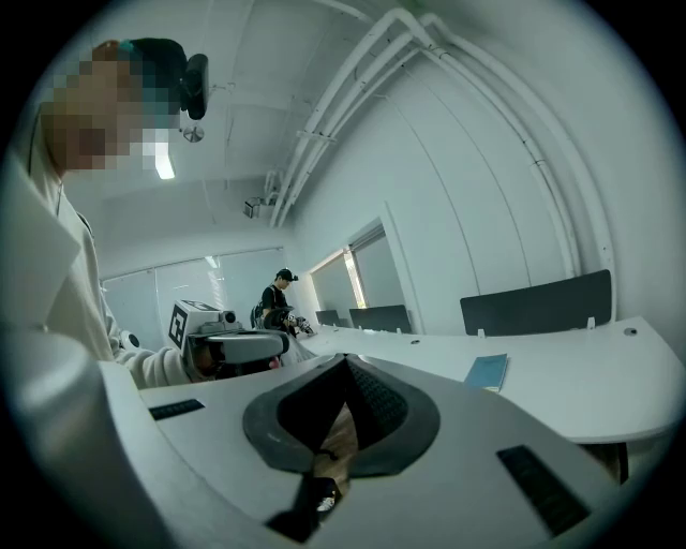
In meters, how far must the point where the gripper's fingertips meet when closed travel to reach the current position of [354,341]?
1.36

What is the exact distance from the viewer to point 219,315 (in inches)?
8.83

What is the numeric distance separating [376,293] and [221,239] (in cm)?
279.1

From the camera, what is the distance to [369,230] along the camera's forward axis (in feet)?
5.19

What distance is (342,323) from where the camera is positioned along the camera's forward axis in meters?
2.02

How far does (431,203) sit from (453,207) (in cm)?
15.9

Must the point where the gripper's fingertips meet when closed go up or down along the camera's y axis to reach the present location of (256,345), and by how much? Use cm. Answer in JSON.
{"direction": "down", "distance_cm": 3.3}

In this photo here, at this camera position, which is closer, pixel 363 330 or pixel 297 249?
pixel 363 330

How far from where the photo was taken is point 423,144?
2.927ft

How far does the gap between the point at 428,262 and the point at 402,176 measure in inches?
26.73

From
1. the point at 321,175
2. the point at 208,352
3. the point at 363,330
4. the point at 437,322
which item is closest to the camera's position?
the point at 208,352

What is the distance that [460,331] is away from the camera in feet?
3.04

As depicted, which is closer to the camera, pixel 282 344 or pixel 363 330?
pixel 282 344

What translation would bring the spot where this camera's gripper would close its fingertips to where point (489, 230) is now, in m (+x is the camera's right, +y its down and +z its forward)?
(0.798, -0.303, 0.613)

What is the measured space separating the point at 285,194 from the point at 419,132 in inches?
72.71

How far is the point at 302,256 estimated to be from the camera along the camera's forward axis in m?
2.86

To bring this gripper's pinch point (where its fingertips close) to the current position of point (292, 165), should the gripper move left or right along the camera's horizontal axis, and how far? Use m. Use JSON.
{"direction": "left", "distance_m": 0.633}

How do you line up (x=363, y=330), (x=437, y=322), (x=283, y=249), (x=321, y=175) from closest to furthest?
1. (x=437, y=322)
2. (x=363, y=330)
3. (x=321, y=175)
4. (x=283, y=249)

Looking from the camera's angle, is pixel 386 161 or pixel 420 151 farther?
pixel 386 161

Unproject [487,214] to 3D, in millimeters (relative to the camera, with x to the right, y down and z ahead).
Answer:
(780, -334, 712)

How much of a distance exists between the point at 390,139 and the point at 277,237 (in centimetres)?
255.3

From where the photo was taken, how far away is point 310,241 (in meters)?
2.52

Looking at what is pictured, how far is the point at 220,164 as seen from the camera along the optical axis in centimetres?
196.7

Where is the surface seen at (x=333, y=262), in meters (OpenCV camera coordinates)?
(-0.195, -0.178, 2.290)

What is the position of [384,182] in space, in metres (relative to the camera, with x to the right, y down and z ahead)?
(0.307, -0.769, 1.235)

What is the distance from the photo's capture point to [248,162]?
217.5 cm

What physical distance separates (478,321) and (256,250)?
3.17m
